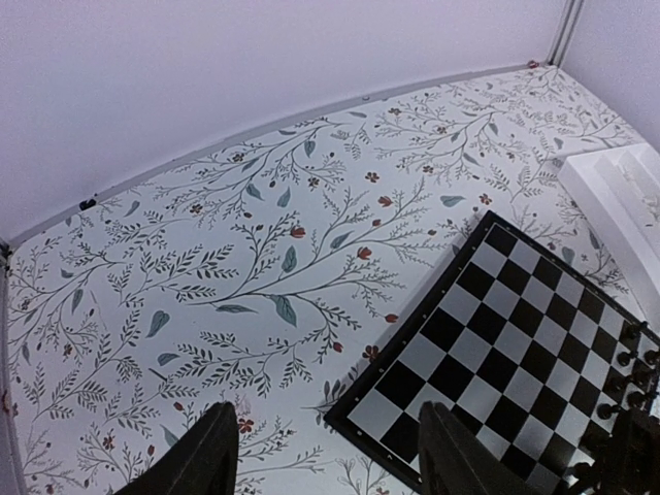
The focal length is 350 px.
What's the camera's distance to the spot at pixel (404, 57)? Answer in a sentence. Looking through the camera, the spot at pixel (404, 57) is about 51.6 cm away.
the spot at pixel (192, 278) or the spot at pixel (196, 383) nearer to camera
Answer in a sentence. Measured from the camera, the closer of the spot at pixel (192, 278) and the spot at pixel (196, 383) is the spot at pixel (196, 383).
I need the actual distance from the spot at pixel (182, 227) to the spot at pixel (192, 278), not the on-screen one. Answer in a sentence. The spot at pixel (182, 227) and the spot at pixel (192, 278) are 7.1 cm apart.
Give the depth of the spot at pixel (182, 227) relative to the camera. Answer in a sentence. The camera sees the spot at pixel (182, 227) at a depth of 38.0 cm.
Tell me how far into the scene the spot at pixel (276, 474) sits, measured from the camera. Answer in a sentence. The spot at pixel (276, 474) is at a depth of 24.2 cm.
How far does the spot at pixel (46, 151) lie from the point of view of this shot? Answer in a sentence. The camera is separated from the spot at pixel (46, 151) by 34.7 cm.
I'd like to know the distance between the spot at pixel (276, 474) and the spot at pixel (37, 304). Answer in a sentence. The distance of the spot at pixel (276, 474) from the spot at pixel (37, 304) is about 34.0 cm.
